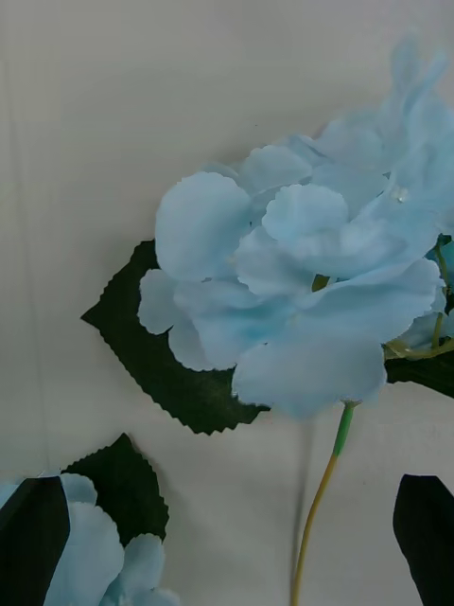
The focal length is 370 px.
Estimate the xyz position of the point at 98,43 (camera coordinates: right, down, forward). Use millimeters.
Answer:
(-53, -111, 157)

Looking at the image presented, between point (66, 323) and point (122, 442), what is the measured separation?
0.225 feet

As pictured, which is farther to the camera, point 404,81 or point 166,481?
point 166,481

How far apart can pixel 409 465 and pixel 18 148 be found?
24.7 cm

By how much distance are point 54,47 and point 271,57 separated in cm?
9.3

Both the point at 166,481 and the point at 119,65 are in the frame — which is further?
the point at 166,481

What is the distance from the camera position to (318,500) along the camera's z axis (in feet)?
0.654

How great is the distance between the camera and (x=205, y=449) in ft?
0.640

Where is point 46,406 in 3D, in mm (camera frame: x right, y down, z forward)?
(-92, 54, 193)

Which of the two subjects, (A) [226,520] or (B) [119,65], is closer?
(B) [119,65]

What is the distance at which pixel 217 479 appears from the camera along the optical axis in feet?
0.652

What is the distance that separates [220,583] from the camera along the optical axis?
0.699 feet

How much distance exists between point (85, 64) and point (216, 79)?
0.057 meters

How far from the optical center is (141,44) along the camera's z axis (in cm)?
15.6

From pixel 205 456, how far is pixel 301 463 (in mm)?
50

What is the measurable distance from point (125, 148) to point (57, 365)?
111 millimetres

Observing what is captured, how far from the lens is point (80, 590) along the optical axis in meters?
0.152

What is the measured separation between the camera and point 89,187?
0.169 metres

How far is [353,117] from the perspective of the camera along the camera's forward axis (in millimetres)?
156

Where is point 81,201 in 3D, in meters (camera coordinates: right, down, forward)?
(-0.065, -0.048, 0.171)

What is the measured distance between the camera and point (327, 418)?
0.189 m
